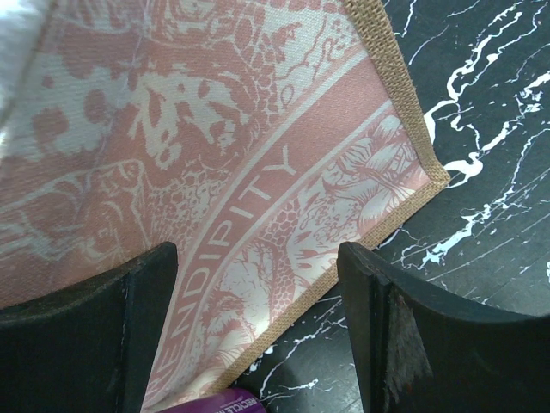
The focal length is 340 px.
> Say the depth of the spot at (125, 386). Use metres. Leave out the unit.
0.093
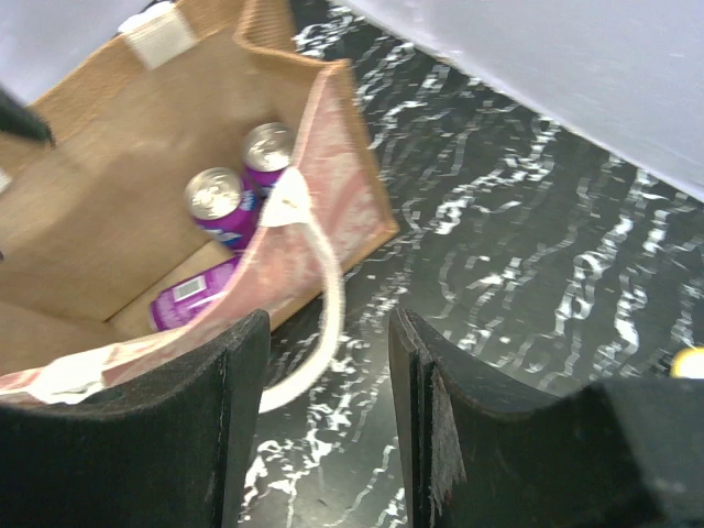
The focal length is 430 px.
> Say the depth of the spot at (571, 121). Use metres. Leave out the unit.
0.508
